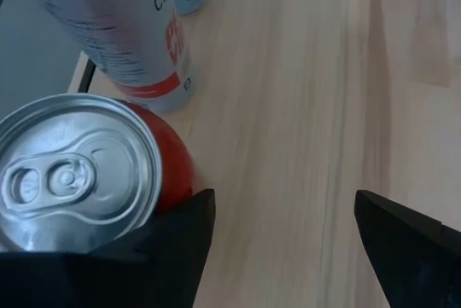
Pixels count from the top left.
What offset, measured in the gripper's frame, separates the fingertips from the can at <128, 32>?
left by 7.2 cm, up by 6.6 cm, forward by 3.9 cm
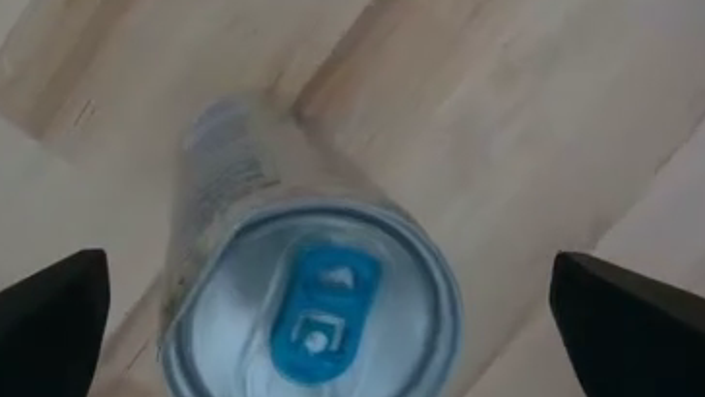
What offset, measured in the gripper's frame, separates the fingertips from the can?
left by 0.6 cm, down by 0.5 cm, back by 0.8 cm
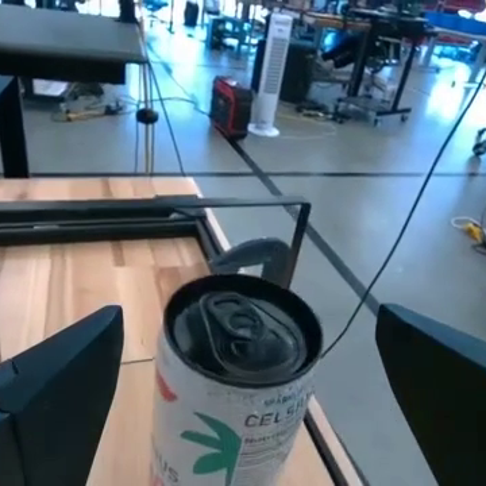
What offset, measured in the gripper's frame, separates the fingertips from the white cylindrical beverage can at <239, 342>?
left by 0.2 cm, down by 2.4 cm, forward by 2.7 cm
